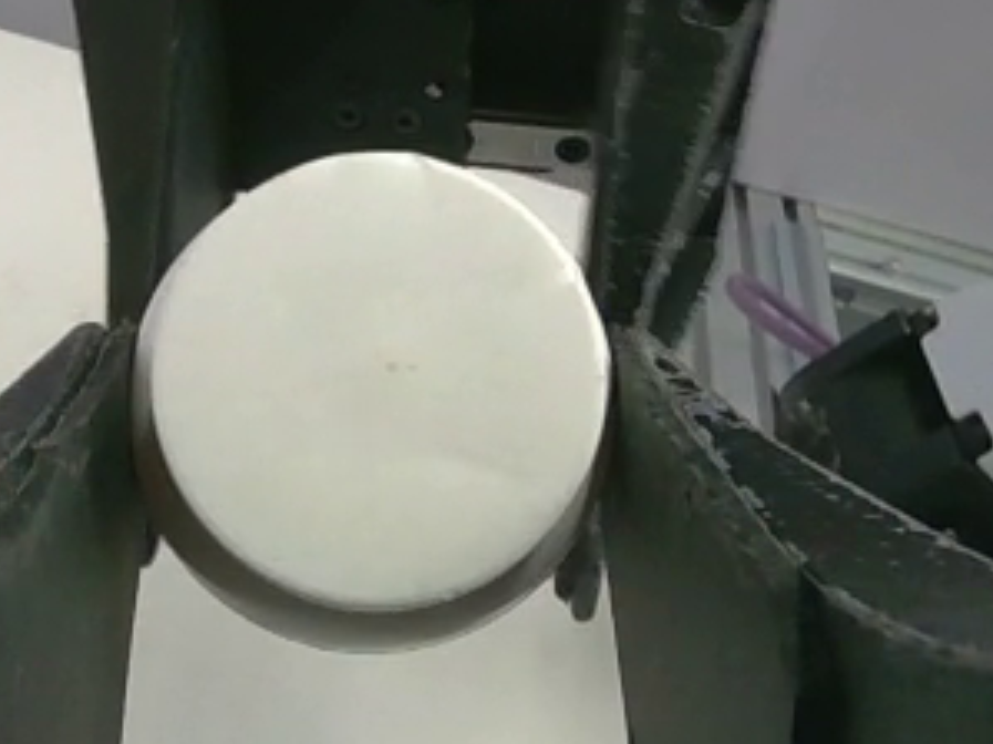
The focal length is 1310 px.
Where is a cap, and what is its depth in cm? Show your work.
Location: (373, 433)
Edges: (371, 154), (371, 652)
Apparent size = 652 − 154 = 498 px
Actual size ≈ 4.4 cm
Distance = focal length × actual size / apparent size = 1310 × 4.4 / 498 = 11.6 cm
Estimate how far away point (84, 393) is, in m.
0.119
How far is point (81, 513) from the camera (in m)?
0.110
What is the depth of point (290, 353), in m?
0.115
